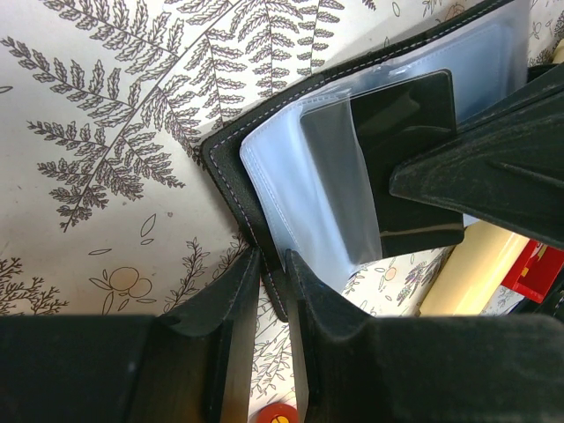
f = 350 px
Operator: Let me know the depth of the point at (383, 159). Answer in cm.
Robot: 14.5 cm
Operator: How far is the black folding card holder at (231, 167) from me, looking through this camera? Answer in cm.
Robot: 12.7 cm
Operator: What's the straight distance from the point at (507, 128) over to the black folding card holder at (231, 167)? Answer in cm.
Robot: 9.7 cm
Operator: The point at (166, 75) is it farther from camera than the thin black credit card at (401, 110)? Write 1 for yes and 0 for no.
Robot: 0
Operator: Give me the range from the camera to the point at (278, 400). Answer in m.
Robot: 0.197 m
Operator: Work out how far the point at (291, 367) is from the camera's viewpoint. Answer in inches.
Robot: 7.6 in
